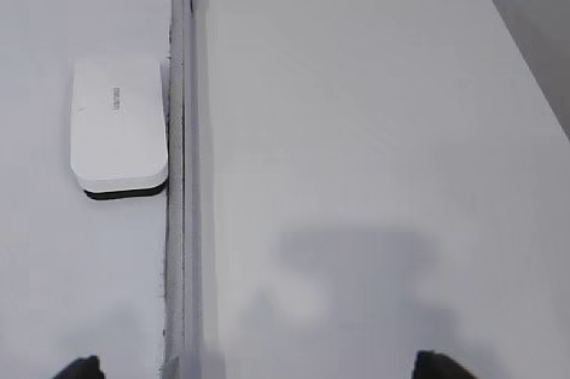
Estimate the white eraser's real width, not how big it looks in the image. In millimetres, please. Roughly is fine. 63
